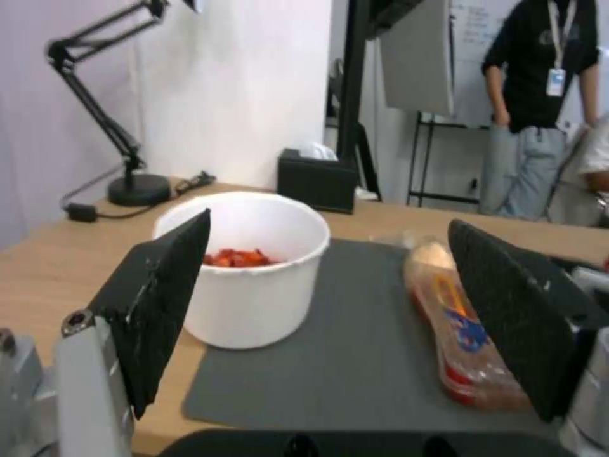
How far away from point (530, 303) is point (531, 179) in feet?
8.002

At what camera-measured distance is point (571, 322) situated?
7.2cm

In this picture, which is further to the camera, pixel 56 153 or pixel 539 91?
pixel 539 91

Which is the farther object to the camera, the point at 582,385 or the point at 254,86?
the point at 254,86

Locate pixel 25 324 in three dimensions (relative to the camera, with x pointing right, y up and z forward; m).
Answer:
(-0.347, -0.090, 0.378)

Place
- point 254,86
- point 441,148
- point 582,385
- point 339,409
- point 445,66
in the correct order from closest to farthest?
point 582,385 < point 339,409 < point 254,86 < point 445,66 < point 441,148

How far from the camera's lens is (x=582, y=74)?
1.889 meters

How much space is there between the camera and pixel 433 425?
308 millimetres

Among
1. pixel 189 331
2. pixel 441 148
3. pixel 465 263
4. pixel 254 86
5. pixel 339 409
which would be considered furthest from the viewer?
pixel 441 148

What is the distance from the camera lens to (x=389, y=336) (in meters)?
0.408

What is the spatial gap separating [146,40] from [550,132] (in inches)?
89.81

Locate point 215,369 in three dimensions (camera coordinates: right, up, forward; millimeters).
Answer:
(-100, -118, 344)

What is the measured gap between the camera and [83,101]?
0.689m

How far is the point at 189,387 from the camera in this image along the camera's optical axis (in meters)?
0.322

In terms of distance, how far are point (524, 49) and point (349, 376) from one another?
2.225 meters

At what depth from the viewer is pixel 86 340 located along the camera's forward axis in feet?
0.224

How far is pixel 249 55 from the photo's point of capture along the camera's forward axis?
0.817 m

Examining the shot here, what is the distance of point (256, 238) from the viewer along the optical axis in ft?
1.701

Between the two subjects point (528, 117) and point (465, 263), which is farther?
point (528, 117)

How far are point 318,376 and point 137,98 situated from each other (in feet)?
2.585

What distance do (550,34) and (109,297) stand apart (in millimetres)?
2449

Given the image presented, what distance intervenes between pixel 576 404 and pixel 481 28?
3.172 metres

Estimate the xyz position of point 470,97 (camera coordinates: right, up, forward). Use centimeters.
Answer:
(148.2, 87.4, 274.2)
